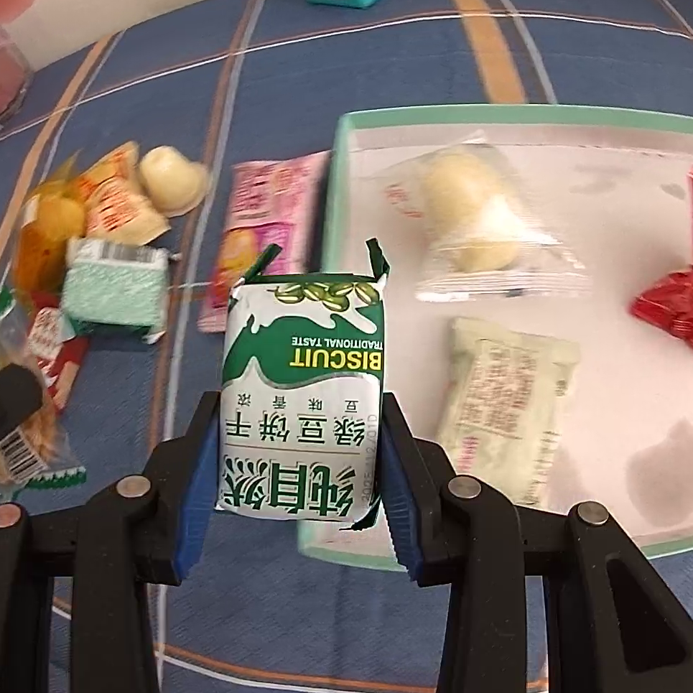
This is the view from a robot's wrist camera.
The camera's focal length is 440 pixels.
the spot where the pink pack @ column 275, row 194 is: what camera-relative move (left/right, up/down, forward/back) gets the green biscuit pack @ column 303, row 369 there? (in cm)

left: 1.2, up: 6.8, forward: 12.5

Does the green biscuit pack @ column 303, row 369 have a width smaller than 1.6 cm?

No.

